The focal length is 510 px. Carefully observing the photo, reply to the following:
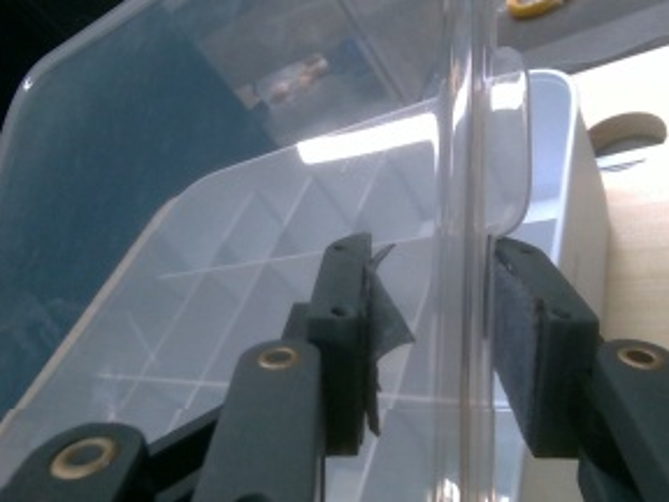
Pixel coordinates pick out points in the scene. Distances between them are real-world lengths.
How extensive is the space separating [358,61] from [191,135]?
9.4 cm

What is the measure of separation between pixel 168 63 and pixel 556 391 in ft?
0.798

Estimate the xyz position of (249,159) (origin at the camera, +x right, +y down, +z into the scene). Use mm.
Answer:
(-39, -43, 238)

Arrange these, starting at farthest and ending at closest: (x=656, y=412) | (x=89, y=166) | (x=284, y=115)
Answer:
(x=89, y=166), (x=284, y=115), (x=656, y=412)

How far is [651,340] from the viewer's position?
202mm

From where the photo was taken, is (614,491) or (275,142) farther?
(275,142)

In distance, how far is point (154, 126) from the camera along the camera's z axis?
0.856 feet

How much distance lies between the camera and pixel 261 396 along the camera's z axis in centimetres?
6.6

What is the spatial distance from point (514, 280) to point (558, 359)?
0.018 m

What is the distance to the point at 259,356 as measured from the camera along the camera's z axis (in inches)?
2.90

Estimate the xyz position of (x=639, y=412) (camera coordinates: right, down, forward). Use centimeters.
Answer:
(3.8, 2.0, 5.9)

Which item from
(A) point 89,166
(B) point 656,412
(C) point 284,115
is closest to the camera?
(B) point 656,412

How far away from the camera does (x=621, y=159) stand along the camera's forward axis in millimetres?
274

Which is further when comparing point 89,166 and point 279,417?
point 89,166

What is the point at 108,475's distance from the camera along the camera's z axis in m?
0.057

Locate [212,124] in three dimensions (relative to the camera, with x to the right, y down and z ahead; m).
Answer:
(-0.058, -0.061, 0.247)

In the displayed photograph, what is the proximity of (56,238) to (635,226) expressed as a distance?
0.303 meters

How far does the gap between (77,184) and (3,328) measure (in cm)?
8.7

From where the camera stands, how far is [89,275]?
0.278 m

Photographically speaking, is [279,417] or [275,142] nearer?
[279,417]

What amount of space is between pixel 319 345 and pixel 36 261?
0.265 m

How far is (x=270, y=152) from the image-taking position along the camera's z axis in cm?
23.2

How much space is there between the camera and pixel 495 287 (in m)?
0.096
